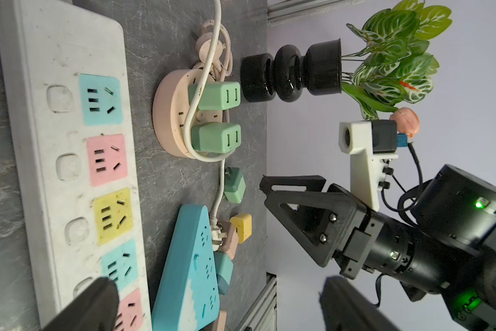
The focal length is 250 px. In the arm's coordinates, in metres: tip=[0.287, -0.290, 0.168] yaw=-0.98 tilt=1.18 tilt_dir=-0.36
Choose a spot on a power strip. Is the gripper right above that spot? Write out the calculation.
Power strip: at (61, 44)
Where the gripper would land: (11, 243)
Error right in the image ≈ 0.004 m
Error up in the image ≈ 0.119 m
Image right, in the arm's axes = (cos(yaw), sin(yaw)) = (cos(-0.98), sin(-0.98)) = (0.557, -0.830)
Image up, in the arm's axes = (-sin(yaw), cos(yaw)) = (0.830, 0.557)
Move = error right * image right + error up * image up = 0.004 * (0.557, -0.830) + 0.119 * (0.830, 0.557) = (0.101, 0.063) m
Goal = tip + move = (0.287, -0.290) + (0.101, 0.063) = (0.388, -0.227) m
Length of the move = sqrt(0.101^2 + 0.063^2) = 0.119 m
Lined up (within 0.02 m)? 0.119 >= 0.02, so no
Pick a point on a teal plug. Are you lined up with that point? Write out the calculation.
Teal plug: at (235, 185)
Where the gripper would land: (11, 243)
Error right in the image ≈ 0.296 m
Error up in the image ≈ 0.023 m
Image right, in the arm's axes = (cos(yaw), sin(yaw)) = (cos(-0.98), sin(-0.98)) = (0.557, -0.830)
Image up, in the arm's axes = (-sin(yaw), cos(yaw)) = (0.830, 0.557)
Move = error right * image right + error up * image up = 0.296 * (0.557, -0.830) + 0.023 * (0.830, 0.557) = (0.184, -0.233) m
Goal = tip + move = (0.287, -0.290) + (0.184, -0.233) = (0.471, -0.523) m
Length of the move = sqrt(0.184^2 + (-0.233)^2) = 0.297 m
Lined up (within 0.02 m)? 0.297 >= 0.02, so no
